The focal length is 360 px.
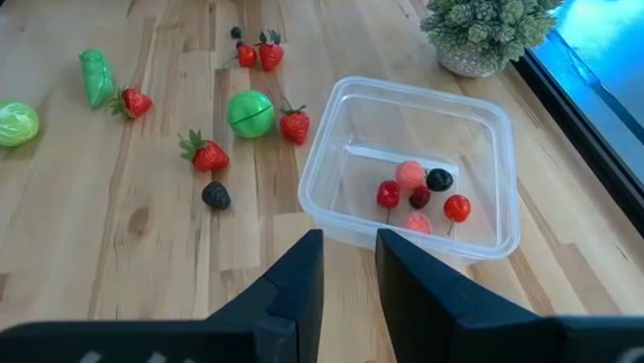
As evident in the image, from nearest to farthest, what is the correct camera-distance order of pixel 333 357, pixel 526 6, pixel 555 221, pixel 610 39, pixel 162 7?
pixel 333 357 → pixel 555 221 → pixel 526 6 → pixel 162 7 → pixel 610 39

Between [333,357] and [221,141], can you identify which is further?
[221,141]

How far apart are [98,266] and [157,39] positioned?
1.081 ft

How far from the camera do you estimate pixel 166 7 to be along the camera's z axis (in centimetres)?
54.8

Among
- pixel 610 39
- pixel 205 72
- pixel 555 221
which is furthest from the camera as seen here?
pixel 610 39

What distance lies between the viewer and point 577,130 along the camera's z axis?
0.41m

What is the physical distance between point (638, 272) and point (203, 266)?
1.264 feet

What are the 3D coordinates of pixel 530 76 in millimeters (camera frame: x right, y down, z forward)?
(270, -136, 475)

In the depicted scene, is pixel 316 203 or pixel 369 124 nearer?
pixel 316 203

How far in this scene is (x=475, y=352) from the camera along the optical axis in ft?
0.17

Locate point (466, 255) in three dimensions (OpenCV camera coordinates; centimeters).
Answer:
(10.9, 5.6, 27.7)

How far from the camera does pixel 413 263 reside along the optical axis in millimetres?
81

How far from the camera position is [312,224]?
340 mm

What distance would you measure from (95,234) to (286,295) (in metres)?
0.32

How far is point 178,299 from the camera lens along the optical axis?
293mm

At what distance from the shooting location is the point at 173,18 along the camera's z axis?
0.53 metres

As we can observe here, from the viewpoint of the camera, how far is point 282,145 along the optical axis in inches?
15.53

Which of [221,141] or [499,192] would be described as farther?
[221,141]

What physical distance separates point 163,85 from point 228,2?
20.6cm

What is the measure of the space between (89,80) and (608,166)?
576 mm

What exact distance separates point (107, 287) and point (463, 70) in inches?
17.66

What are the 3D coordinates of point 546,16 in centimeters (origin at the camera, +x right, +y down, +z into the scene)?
(24.5, -18.0, 39.9)

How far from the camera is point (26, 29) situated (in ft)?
1.63
